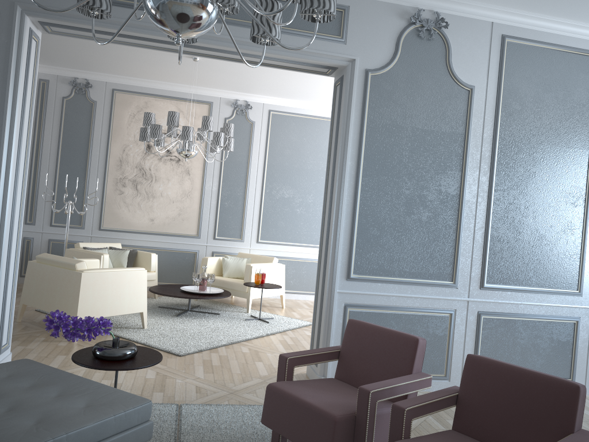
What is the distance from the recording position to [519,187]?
372 cm

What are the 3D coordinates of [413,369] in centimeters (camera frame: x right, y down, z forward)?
(55, 72, 234)

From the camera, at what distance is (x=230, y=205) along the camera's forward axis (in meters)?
6.92

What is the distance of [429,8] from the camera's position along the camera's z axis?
3.56m

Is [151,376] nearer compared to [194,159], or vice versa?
[151,376]

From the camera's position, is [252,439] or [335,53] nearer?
[252,439]

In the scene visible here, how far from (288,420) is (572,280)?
8.78ft

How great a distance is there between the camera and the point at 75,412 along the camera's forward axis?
181cm

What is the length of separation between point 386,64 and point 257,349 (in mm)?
2492

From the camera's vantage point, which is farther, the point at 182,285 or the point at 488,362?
the point at 182,285

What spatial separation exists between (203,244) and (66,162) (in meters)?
2.02

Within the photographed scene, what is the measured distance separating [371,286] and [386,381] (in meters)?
1.33

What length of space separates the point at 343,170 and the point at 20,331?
2946mm

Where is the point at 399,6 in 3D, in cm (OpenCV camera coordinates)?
(72, -142, 352)

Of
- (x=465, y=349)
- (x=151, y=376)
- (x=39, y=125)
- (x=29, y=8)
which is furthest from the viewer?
(x=39, y=125)

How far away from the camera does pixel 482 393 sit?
204cm

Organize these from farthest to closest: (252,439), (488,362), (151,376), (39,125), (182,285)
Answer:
1. (39,125)
2. (182,285)
3. (151,376)
4. (252,439)
5. (488,362)

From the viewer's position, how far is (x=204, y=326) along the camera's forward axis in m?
4.91

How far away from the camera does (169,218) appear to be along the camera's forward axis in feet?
22.2

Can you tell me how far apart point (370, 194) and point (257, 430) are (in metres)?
1.67

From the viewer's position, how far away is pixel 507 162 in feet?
12.1

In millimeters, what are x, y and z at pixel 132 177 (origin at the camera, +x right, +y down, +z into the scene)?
(-2115, -451, 6662)

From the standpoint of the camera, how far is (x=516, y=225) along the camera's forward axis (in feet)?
12.2
